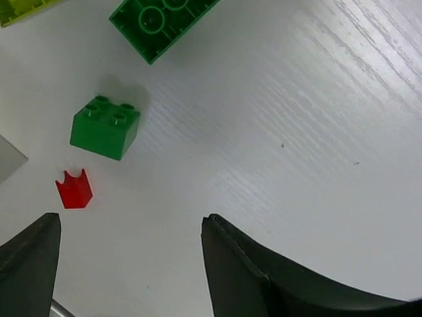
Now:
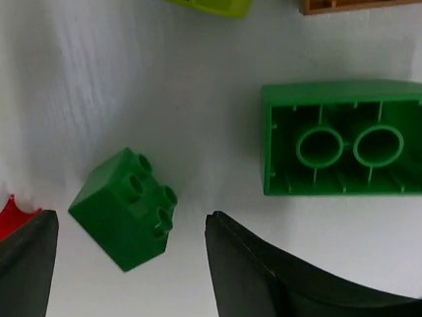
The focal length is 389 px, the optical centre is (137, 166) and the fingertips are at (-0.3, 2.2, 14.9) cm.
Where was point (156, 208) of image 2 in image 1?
[111, 114]
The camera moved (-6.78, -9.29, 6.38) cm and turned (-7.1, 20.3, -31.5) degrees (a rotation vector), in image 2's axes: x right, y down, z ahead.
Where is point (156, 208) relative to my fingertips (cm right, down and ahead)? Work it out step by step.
In image 1: (111, 114)
Lens distortion: small
With the camera's turn undone = (111, 114) rotated by (7.1, -20.3, 31.5) degrees = (18, 14)
Shift in y = 14 - 208 = -194 px
Pixels from centre = 14 - 166 = -152 px
Depth = (focal length × move down - pixels from centre × move ahead) / shift = (389 × (-9.29) - (-152) × 6.38) / (-194) = (-3613.81 - (-969.76)) / (-194) = -2644.05 / (-194) = 13.6 cm
Right of the camera = (x - centre x) × depth / focal length = (156 - 137) × 13.6 / 389 = 0.7 cm
Down from the camera = (y - centre y) × depth / focal length = (208 - 166) × 13.6 / 389 = 1.5 cm
From the fingertips = (right, down, depth) - fingertips = (0.7, 1.5, 13.6) - (-0.3, 2.2, 14.9) = (1.0, -0.7, -1.3) cm
Between the fingers? maybe
